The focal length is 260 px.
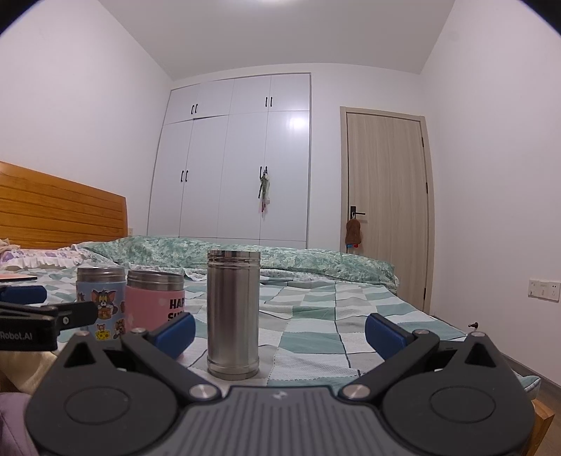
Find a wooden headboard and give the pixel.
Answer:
[52,207]

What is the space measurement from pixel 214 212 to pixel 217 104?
1251 millimetres

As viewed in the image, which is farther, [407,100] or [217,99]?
[217,99]

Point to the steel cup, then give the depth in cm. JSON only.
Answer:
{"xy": [233, 316], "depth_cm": 26.7}

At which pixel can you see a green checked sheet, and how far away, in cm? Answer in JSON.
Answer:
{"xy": [315, 326], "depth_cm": 48.3}

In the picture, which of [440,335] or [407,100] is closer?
[440,335]

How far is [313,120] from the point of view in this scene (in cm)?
233.3

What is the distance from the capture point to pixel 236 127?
2438 mm

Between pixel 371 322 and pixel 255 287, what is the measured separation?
17.5 centimetres

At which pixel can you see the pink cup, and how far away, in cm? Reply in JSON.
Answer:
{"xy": [154, 298], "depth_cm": 27.2}

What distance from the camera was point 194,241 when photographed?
1477 mm

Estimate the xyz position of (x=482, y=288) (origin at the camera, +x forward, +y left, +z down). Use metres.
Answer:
(1.378, -1.376, 0.242)

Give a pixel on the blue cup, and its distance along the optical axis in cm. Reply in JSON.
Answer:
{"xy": [101, 298], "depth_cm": 27.2}

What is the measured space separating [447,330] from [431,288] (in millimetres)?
2165

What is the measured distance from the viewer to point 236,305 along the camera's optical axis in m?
0.27

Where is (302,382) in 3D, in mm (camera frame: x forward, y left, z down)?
(251, -22, 136)

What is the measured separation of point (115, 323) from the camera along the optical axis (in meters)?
0.28

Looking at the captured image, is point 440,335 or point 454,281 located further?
point 454,281

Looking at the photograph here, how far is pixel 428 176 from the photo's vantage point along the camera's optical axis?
7.146ft

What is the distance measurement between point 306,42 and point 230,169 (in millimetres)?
1595

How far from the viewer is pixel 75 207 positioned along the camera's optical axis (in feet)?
4.78

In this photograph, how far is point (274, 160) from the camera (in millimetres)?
2383
